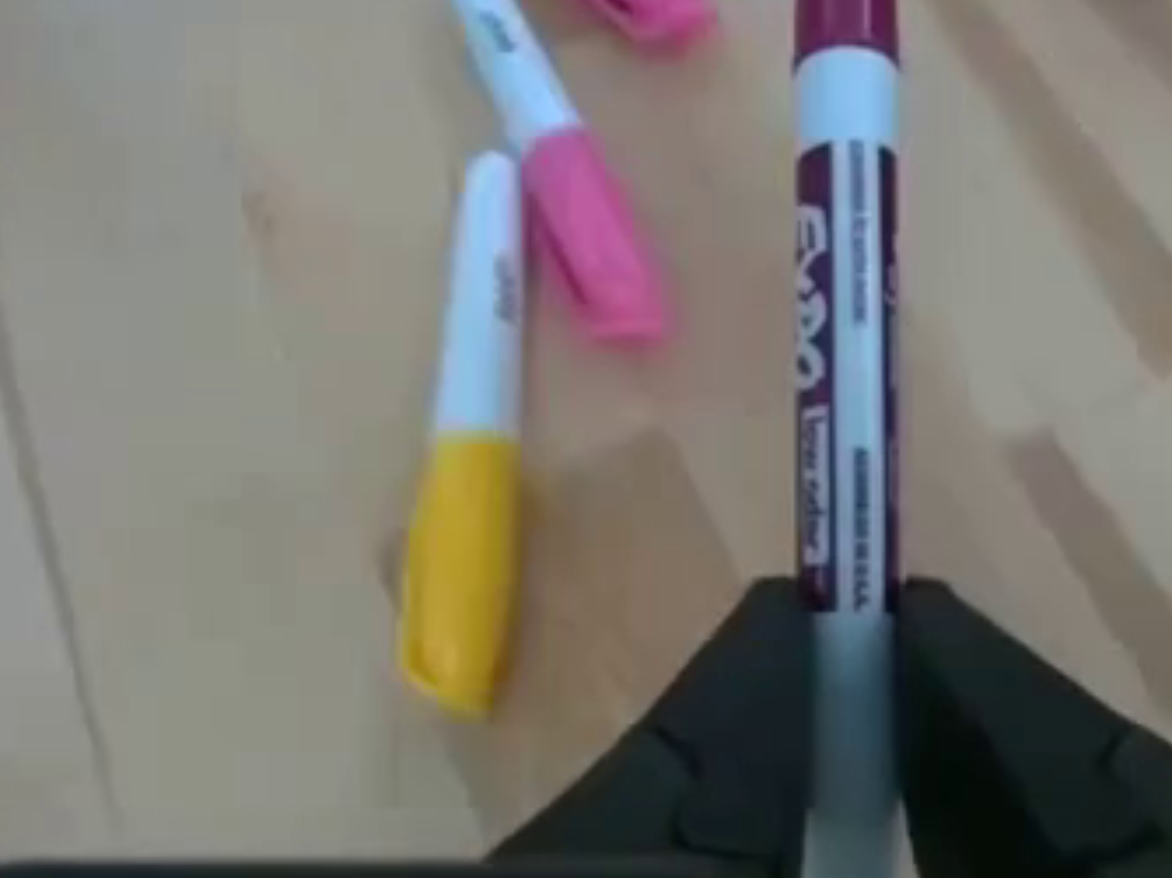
### Range to the maroon-capped marker at 851,40?
1. 24 centimeters
2. 103 centimeters
3. 49 centimeters
4. 11 centimeters
4. 11 centimeters

### What's the as-the-crow-flies distance from the orange highlighter at 460,564 to the maroon-capped marker at 851,40?
1. 26 centimeters
2. 9 centimeters
3. 5 centimeters
4. 15 centimeters
2. 9 centimeters

